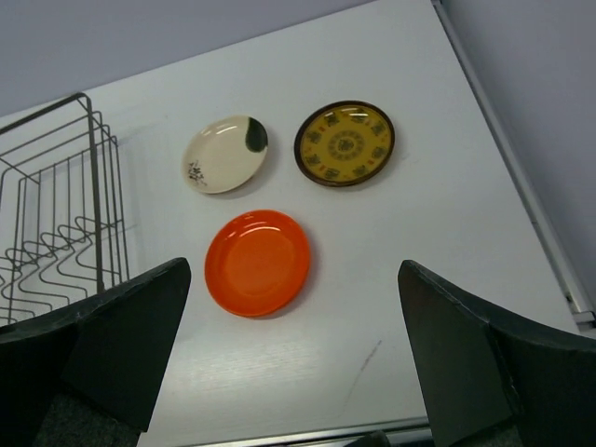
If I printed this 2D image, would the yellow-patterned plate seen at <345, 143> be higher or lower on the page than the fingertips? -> Higher.
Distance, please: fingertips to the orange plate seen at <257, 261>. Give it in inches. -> About 14.6 inches.
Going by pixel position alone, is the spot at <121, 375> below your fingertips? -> Yes.
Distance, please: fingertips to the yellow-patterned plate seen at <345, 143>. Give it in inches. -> About 17.3 inches.
